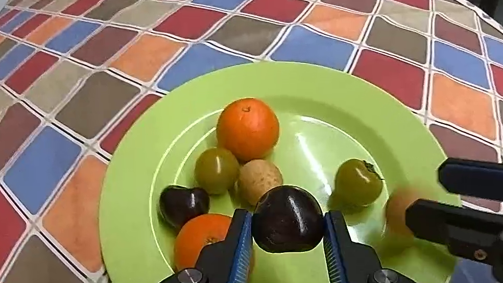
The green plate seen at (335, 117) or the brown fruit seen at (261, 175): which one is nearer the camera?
The brown fruit
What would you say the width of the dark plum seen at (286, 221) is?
0.027 metres
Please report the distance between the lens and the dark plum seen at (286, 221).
0.111 metres
